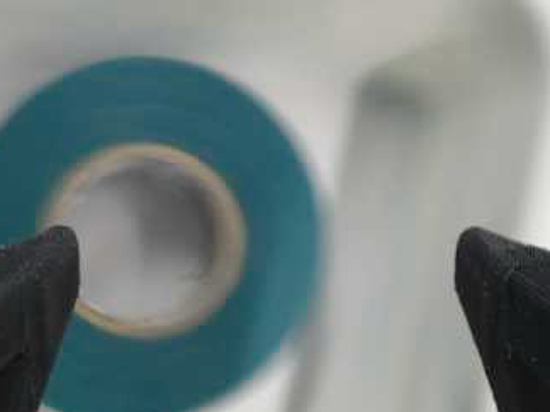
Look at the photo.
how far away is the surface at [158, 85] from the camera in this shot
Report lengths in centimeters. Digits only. 21.1
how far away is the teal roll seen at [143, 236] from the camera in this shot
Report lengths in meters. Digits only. 0.221
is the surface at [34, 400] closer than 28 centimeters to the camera yes
